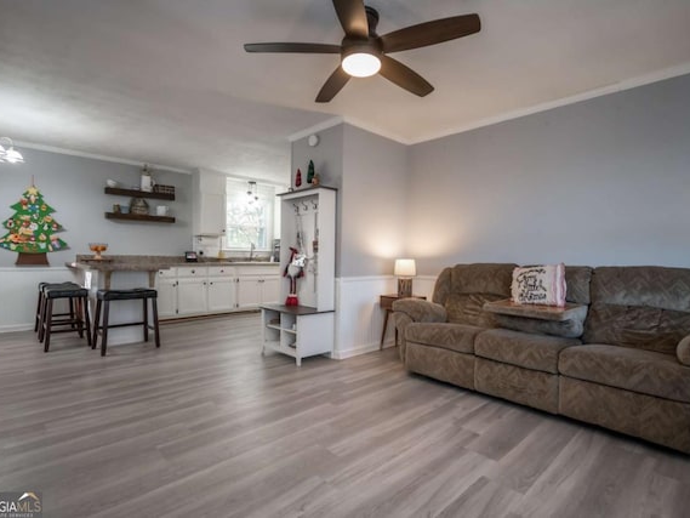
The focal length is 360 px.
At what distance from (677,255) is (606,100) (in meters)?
1.40

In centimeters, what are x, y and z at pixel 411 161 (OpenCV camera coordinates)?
(84, -121, 449)

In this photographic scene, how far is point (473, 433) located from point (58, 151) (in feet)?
20.0

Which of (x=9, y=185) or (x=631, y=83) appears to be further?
(x=9, y=185)

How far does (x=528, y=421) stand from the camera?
2.39 m

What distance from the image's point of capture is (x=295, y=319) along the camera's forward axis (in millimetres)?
3786

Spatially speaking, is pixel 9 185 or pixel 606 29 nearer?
pixel 606 29

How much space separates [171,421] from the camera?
234cm

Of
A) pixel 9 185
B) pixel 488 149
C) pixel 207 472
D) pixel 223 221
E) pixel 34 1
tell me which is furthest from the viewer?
pixel 223 221

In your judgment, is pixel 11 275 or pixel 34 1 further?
pixel 11 275

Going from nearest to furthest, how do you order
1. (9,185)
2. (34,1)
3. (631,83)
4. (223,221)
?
(34,1) → (631,83) → (9,185) → (223,221)

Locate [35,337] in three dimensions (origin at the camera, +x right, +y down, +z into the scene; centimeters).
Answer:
(-374, 95, 446)

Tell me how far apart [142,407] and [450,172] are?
3.65 metres

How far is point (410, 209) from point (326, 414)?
2.78 m

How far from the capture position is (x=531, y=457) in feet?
6.35

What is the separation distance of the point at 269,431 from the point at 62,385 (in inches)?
76.0

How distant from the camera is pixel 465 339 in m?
2.87

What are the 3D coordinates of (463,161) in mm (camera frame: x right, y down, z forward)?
(1323, -1078, 3982)

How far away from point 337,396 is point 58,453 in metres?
1.67

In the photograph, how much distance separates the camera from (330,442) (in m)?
2.08

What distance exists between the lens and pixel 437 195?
4218 millimetres

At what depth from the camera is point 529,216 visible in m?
3.49

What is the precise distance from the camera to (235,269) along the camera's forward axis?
6.29m
